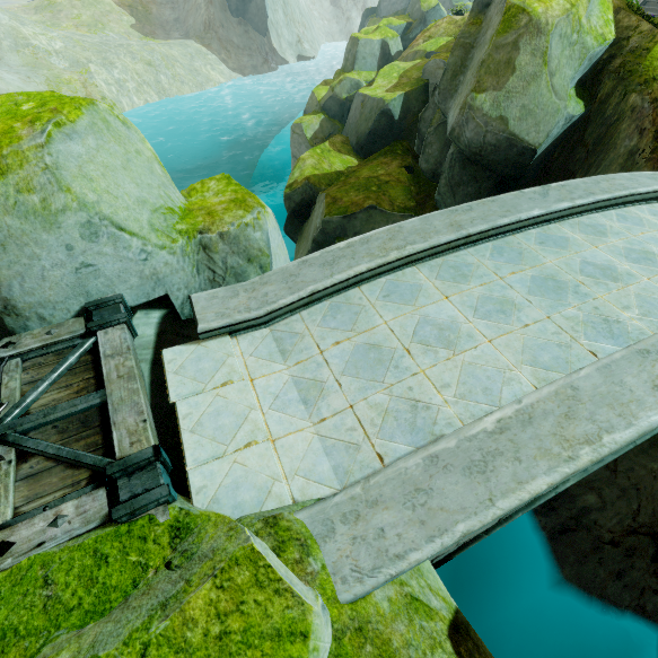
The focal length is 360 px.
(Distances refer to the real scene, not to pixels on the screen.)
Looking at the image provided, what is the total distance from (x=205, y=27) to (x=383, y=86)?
1635 inches

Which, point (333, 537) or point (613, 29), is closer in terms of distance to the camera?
point (333, 537)

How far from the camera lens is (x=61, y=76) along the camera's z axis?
3361 cm

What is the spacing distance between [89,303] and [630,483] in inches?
473

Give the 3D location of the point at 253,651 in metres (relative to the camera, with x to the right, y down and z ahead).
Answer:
(-0.42, 1.81, 1.99)

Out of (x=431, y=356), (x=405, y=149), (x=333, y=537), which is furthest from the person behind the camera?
(x=405, y=149)

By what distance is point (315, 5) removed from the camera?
6974 cm

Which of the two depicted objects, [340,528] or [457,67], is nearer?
[340,528]

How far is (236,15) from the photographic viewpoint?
159ft

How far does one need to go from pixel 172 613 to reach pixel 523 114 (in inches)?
431

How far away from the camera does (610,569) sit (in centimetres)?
873

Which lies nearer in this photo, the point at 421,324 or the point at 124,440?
the point at 124,440

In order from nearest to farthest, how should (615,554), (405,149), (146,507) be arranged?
(146,507)
(615,554)
(405,149)

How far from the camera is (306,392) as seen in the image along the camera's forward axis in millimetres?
4154

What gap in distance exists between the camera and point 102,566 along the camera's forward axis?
8.80 ft

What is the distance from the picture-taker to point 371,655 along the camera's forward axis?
2394 mm

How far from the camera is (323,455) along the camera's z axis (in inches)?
143

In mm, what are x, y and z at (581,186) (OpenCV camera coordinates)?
(4354, -2434, 6198)

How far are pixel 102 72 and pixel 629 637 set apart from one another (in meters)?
51.3

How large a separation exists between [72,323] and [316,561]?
4158mm

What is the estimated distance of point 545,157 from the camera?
1017cm

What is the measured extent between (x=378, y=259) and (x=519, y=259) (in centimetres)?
216

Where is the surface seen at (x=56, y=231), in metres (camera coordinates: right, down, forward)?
(-3.17, -1.12, 4.31)
